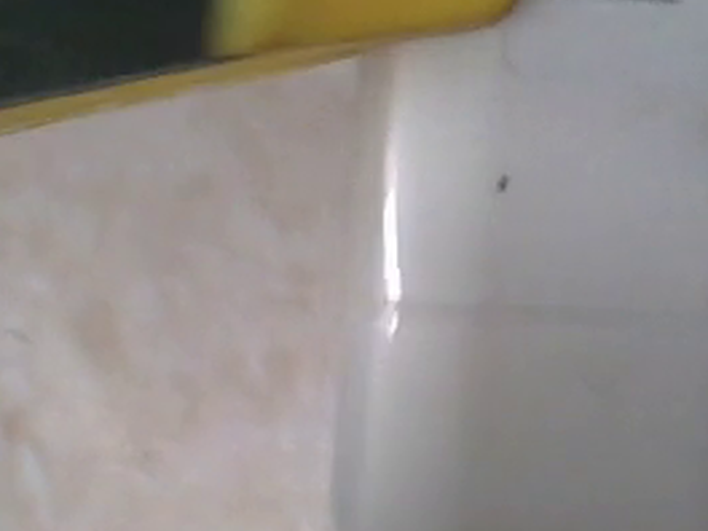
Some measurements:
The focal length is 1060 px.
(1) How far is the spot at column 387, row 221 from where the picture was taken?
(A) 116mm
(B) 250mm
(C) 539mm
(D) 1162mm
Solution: (A)
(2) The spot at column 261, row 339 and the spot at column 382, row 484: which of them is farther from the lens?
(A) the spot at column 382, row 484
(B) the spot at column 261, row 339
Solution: (B)
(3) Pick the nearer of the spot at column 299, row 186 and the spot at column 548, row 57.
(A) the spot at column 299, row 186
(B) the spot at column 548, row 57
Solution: (B)
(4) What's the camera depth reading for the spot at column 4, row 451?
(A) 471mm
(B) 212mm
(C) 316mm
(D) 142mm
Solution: (C)
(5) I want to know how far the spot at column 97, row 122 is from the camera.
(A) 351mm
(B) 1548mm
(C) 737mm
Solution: (A)
